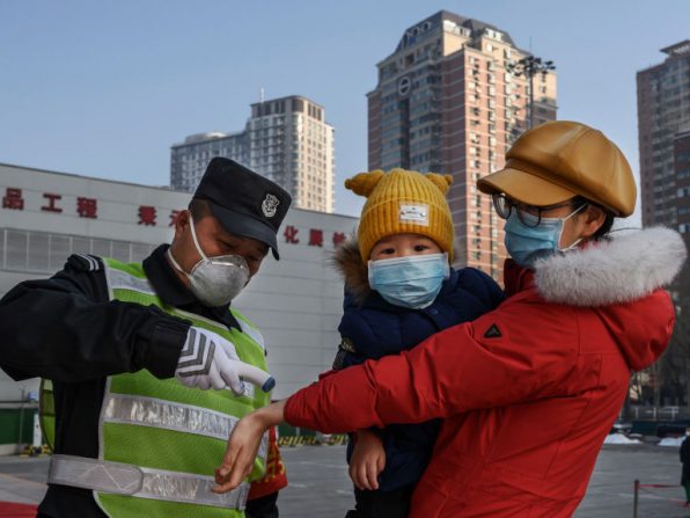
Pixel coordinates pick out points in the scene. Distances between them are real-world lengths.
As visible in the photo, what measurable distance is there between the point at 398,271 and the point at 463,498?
725mm

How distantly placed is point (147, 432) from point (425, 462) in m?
0.89

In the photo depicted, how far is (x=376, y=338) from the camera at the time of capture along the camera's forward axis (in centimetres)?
248

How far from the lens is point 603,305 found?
2.14 m

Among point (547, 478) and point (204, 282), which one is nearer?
point (547, 478)

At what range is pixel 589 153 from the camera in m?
2.34

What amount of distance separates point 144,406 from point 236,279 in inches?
21.1

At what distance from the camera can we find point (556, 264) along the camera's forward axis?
6.96 feet

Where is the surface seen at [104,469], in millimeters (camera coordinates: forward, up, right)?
(2611, -630, -717)

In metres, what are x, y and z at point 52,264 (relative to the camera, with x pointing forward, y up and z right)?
(36.14, -0.24, -12.05)

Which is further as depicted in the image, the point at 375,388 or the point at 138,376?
the point at 138,376

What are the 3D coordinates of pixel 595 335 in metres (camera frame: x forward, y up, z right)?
(2.14, -0.19, 0.63)

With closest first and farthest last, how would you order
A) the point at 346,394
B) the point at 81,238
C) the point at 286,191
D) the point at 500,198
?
the point at 346,394 < the point at 500,198 < the point at 286,191 < the point at 81,238

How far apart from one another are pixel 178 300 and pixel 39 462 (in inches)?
1196

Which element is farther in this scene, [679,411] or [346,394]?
[679,411]

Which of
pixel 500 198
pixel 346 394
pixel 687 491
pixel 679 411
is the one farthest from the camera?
pixel 679 411

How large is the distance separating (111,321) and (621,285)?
1.25 metres

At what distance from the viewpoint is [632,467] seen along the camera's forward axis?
99.9 feet

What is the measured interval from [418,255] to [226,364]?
0.81 meters

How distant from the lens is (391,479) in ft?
7.79

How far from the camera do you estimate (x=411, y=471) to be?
2.37 metres

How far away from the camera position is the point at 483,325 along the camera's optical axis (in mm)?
2154

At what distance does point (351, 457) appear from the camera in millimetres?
2437
